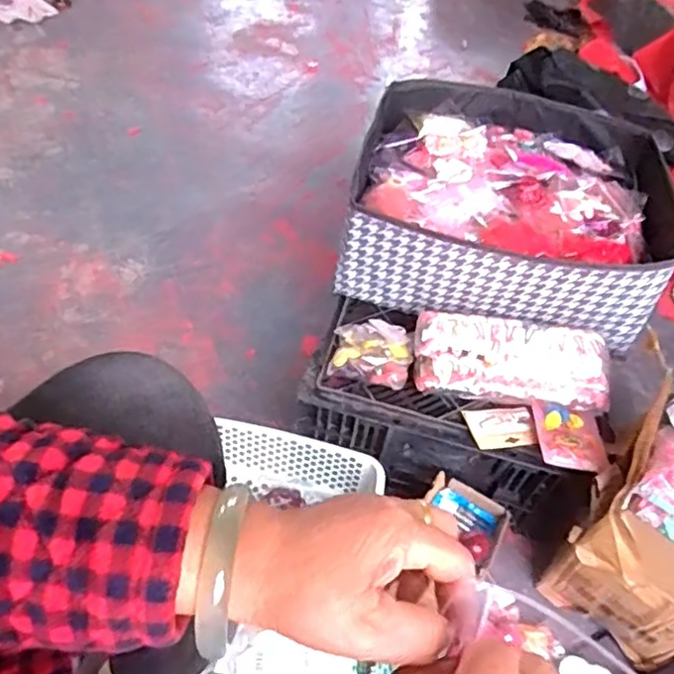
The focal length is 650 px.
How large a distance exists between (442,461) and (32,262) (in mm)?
834

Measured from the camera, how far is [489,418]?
0.800m

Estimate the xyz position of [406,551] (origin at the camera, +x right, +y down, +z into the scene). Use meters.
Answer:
(0.031, 0.095, 0.286)

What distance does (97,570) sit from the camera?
0.860 feet

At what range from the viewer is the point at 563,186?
0.858 m

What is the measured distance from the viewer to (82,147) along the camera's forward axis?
1418mm

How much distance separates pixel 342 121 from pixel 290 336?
0.775 m

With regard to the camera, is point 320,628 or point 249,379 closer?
point 320,628

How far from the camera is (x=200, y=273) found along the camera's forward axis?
120.5cm

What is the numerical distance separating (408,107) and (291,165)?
0.528m

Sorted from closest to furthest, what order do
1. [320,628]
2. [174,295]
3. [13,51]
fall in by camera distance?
[320,628]
[174,295]
[13,51]

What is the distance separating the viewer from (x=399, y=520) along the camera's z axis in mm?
288

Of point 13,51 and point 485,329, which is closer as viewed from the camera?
point 485,329

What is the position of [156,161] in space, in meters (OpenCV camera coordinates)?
(-0.402, -0.391, 1.434)

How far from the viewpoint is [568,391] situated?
30.33 inches

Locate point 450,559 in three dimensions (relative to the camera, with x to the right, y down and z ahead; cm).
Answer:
(5.2, 10.3, 29.8)

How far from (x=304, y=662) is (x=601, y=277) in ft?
1.755

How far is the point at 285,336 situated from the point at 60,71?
3.363 feet

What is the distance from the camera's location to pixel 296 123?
1.578 metres

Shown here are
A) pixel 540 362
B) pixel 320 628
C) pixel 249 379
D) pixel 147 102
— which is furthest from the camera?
pixel 147 102

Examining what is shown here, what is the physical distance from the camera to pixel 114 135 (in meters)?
1.453

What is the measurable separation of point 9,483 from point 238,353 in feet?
2.725

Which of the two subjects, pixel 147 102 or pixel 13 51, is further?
pixel 13 51
